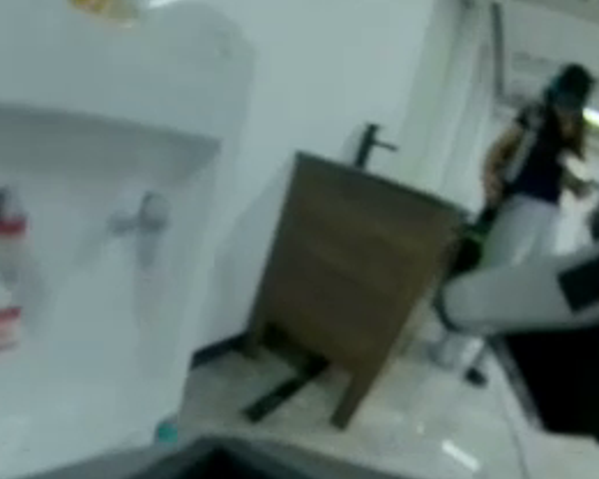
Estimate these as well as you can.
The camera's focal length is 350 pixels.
Comparing how far the spot at <498, 49> and the spot at <388, 265> are from the camera, the nearer is the spot at <388, 265>.
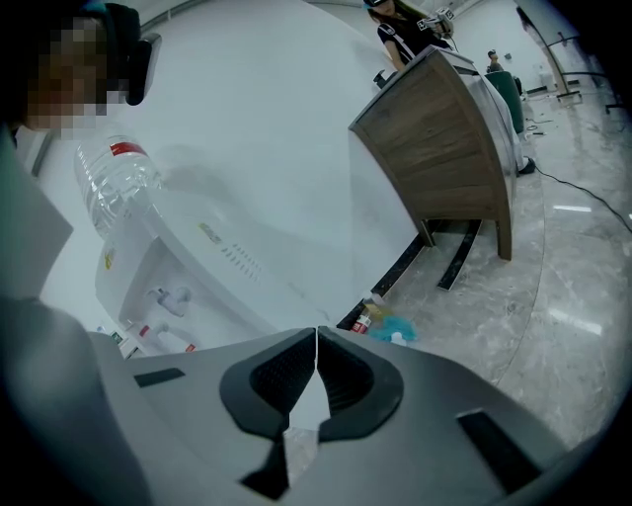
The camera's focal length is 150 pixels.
Comparing how far the spot at <295, 239> and the spot at <230, 240> are from the camera, the nearer is the spot at <230, 240>.
